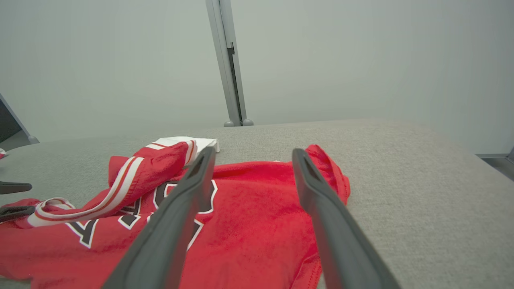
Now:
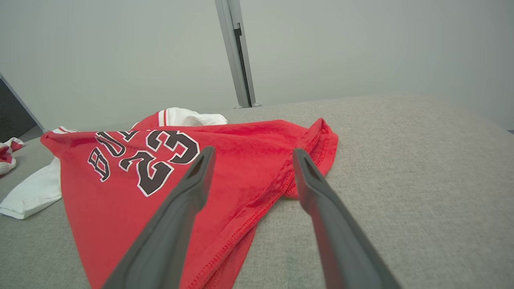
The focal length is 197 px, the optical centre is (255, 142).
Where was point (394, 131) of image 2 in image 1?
[375, 160]
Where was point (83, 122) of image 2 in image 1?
[71, 131]
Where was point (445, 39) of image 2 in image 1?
[428, 66]
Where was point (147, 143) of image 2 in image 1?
moved
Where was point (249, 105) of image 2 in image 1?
[240, 121]
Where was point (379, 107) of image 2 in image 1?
[362, 133]
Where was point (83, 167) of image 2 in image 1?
moved
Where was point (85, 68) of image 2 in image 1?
[76, 78]
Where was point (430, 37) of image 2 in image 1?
[414, 64]
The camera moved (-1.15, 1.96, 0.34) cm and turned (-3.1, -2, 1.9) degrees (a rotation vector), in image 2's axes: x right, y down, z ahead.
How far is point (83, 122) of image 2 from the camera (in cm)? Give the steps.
Same point in image 1: (71, 131)
Lens distortion: too large to triangulate
Estimated depth ≈ 84.6 cm
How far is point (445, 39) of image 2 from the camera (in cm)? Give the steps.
Same point in image 1: (428, 66)
Lens distortion: too large to triangulate
Estimated depth ≈ 52.1 cm
